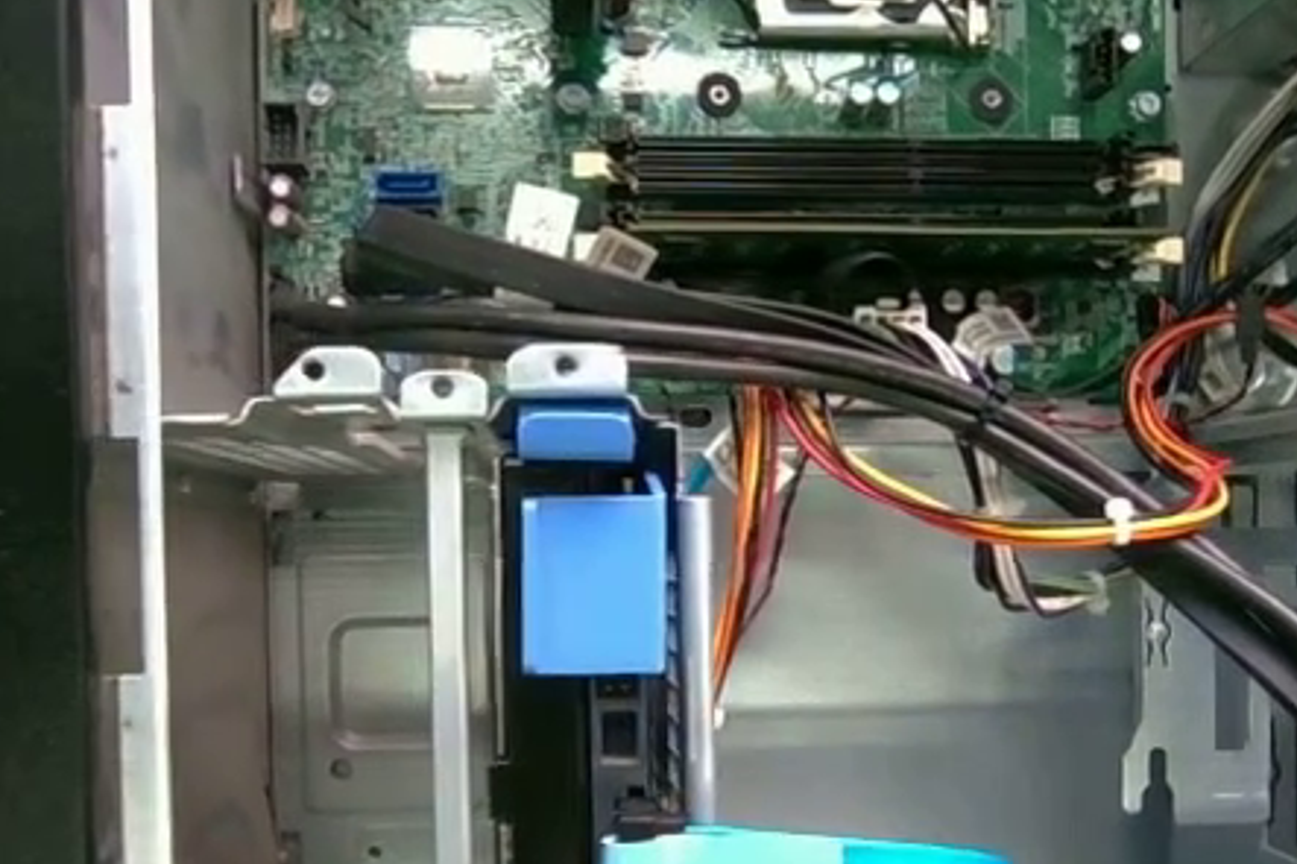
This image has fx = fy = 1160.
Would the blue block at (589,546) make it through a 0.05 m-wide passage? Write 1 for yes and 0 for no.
1
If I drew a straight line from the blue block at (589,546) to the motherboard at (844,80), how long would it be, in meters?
I get 0.201 m.
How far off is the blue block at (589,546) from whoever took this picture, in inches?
About 6.6 in from the camera.
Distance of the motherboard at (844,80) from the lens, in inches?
Looks like 12.2 in.
